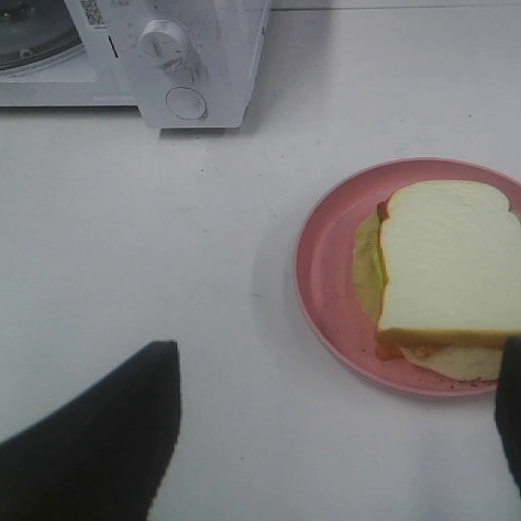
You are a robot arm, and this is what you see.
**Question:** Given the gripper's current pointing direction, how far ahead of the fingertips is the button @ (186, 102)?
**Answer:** 0.413 metres

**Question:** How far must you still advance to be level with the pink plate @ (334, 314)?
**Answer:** 0.254 metres

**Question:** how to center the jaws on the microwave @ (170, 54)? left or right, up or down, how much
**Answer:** 0.127 metres left, then 0.050 metres up

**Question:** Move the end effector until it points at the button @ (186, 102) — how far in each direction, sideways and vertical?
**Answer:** 0.130 metres left, then 0.007 metres up

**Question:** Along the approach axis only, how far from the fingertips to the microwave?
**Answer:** 0.369 metres

